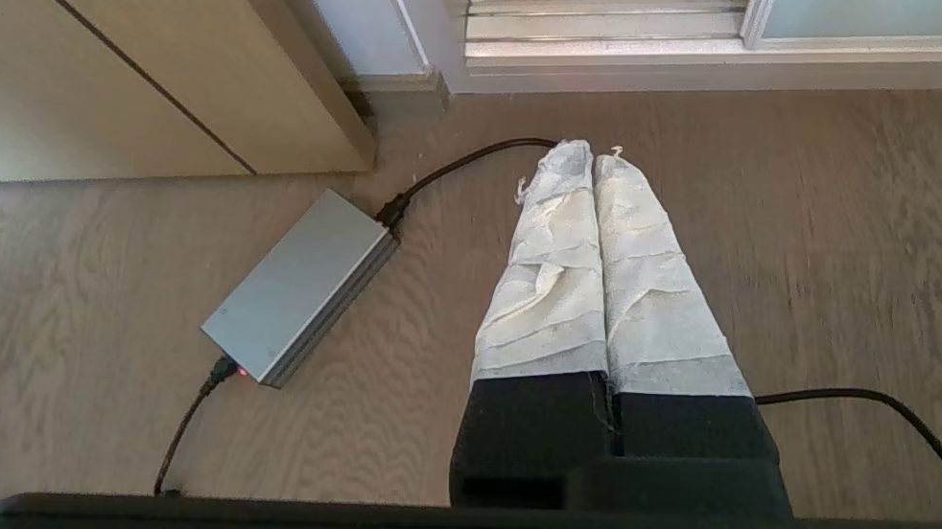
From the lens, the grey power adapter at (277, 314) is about 27 inches away.
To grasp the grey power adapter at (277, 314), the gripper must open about 4 inches.
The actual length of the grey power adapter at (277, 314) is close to 8 inches.
